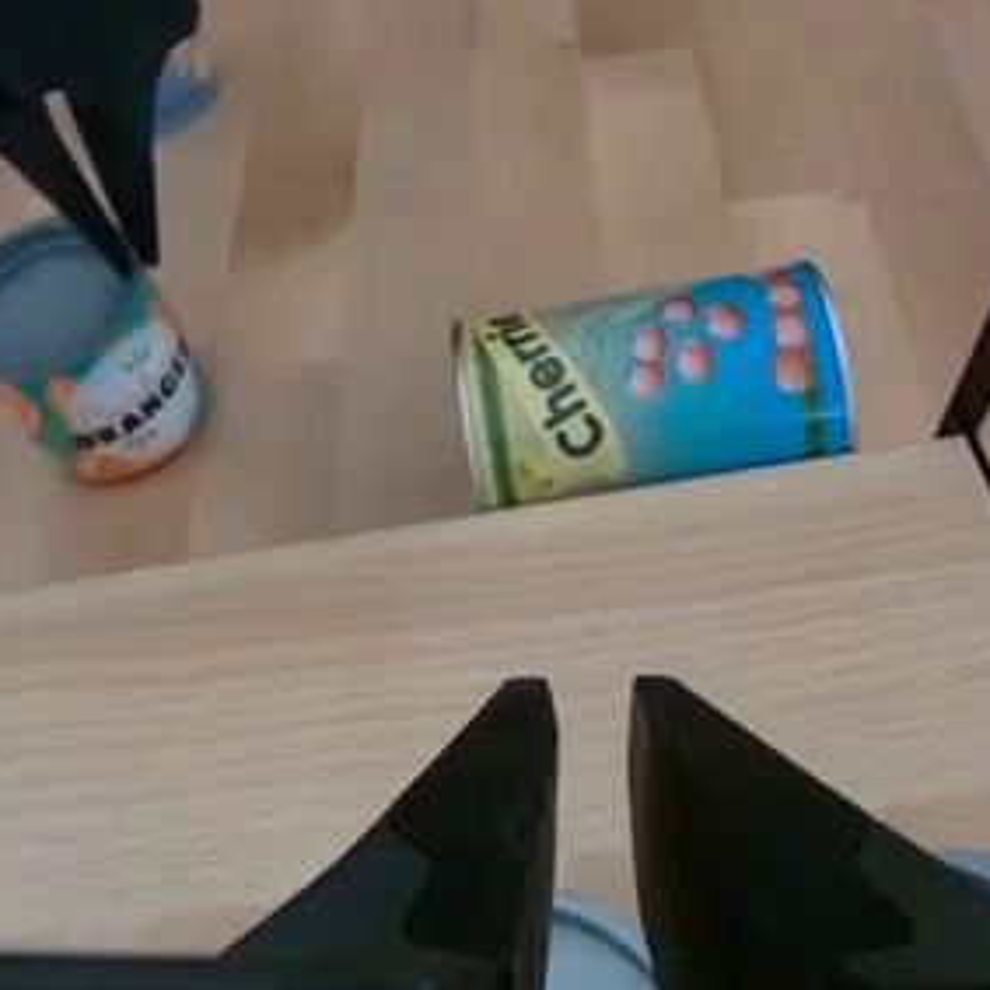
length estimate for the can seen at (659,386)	98 mm
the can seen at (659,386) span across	51 mm
